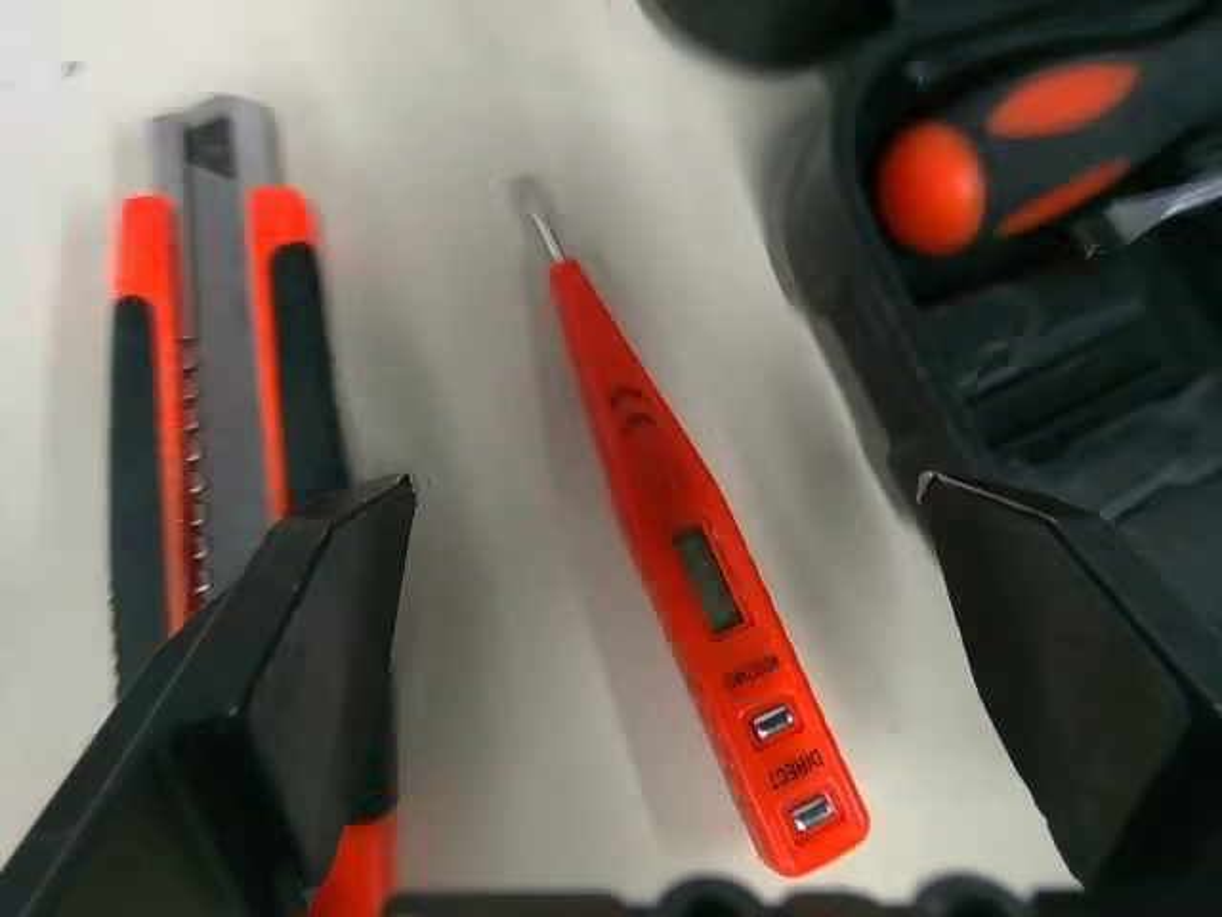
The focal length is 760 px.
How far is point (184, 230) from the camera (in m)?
0.12
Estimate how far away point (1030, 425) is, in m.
0.13
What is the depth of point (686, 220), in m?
0.14
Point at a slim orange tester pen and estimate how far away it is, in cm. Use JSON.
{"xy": [678, 575], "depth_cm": 11.7}
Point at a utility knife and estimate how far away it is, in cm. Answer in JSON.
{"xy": [212, 383], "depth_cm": 11.3}
